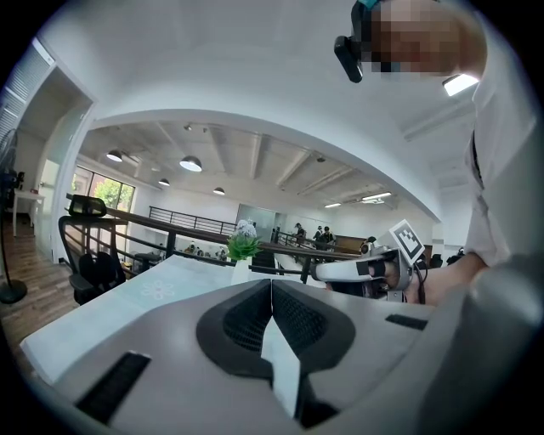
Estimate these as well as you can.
How far does pixel (179, 146) lie from the point of view of this shot?
A: 354 cm B: 79 cm C: 167 cm D: 750 cm
=> A
Estimate the extra distance from the camera to pixel (182, 247) compared with pixel (229, 296).
A: 980 cm B: 206 cm C: 94 cm D: 449 cm
=> D
depth check: pixel (205, 234) beyond pixel (292, 115)?
A: No B: Yes
=> A
From the camera, how far is pixel (164, 130)?
A: 266 cm B: 533 cm
=> A
Depth estimate for pixel (226, 209), please.
A: 586 cm B: 4217 cm C: 2185 cm D: 1132 cm
=> A
How much distance lies between pixel (226, 209) and pixel (179, 146), point to point?
A: 584 cm B: 1038 cm C: 1848 cm D: 328 cm
=> D
